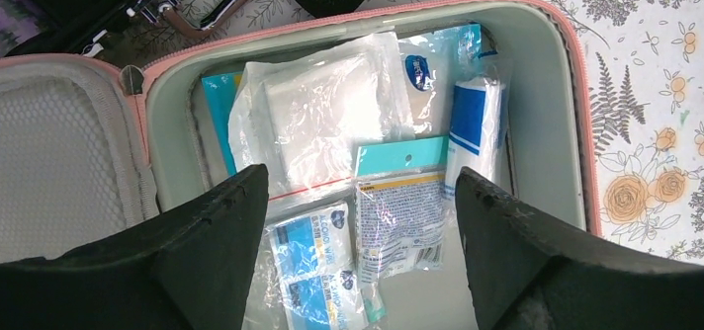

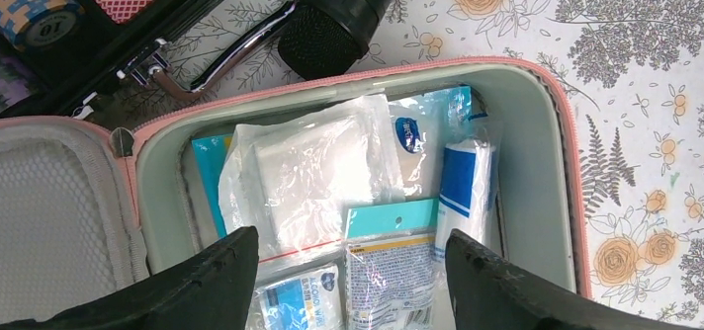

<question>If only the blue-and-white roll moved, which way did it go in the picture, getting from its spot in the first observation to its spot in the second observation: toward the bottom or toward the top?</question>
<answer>toward the bottom</answer>
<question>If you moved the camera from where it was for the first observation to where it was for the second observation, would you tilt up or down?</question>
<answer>up</answer>
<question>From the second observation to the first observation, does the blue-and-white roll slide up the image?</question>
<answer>yes</answer>
